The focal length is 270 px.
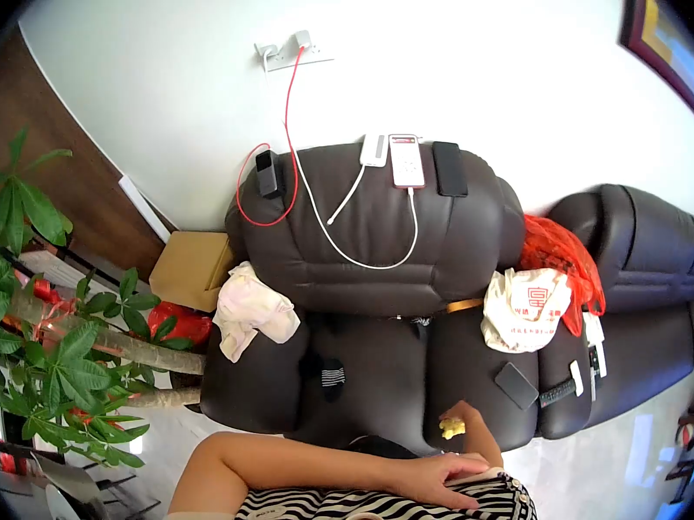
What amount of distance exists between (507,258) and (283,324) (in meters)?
0.75

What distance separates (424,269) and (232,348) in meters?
0.67

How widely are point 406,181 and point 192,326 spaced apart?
43.37 inches

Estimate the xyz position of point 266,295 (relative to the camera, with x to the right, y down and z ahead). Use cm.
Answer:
(-26.2, 11.3, 83.5)

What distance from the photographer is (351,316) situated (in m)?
0.94

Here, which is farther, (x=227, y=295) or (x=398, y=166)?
(x=227, y=295)

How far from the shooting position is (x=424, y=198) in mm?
631

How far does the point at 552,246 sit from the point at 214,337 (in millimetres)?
1180

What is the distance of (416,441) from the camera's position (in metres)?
0.74

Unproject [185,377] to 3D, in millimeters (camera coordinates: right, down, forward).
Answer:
(-802, 577, 1050)

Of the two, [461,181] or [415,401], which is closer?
[461,181]

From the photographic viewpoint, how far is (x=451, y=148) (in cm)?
61.7

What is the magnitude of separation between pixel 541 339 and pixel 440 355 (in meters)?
0.36

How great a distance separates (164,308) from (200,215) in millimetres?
543

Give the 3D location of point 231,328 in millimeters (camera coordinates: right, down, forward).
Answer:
(-397, 231, 834)

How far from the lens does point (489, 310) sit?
694 mm

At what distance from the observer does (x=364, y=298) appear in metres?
0.92

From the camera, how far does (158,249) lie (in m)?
1.01

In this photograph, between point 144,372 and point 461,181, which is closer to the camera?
point 461,181

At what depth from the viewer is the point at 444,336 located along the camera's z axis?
88.5 centimetres

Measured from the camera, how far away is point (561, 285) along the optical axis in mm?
629
